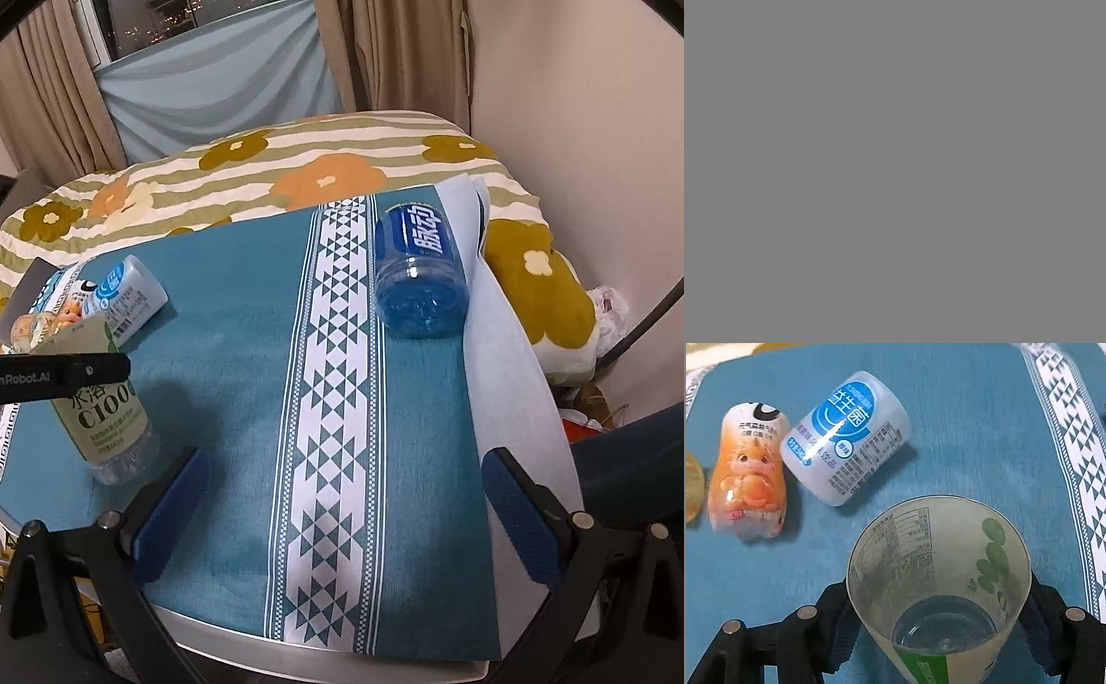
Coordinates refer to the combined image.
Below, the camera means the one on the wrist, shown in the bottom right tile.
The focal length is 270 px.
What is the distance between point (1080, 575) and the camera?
17.5cm

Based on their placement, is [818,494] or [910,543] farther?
[818,494]

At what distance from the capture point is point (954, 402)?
222mm

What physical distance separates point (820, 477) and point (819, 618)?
0.091 metres

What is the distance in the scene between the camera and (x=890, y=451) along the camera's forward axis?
0.174 metres

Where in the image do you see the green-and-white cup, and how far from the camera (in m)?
[941, 592], 0.122 m

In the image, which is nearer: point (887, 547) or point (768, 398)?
point (887, 547)

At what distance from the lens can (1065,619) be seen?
0.066 meters

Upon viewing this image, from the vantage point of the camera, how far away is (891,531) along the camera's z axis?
0.335 feet

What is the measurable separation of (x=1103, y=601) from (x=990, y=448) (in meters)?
0.162

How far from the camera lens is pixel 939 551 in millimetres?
110

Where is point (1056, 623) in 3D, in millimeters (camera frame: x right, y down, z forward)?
(47, 35, 68)

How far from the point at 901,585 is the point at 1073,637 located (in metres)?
0.075

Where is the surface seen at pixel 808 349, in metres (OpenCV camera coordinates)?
(-0.106, -0.177, 0.254)

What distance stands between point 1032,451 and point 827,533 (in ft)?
0.585

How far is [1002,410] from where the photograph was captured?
218mm

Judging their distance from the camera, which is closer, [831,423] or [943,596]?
[943,596]

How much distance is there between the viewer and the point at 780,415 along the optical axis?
17.9 centimetres
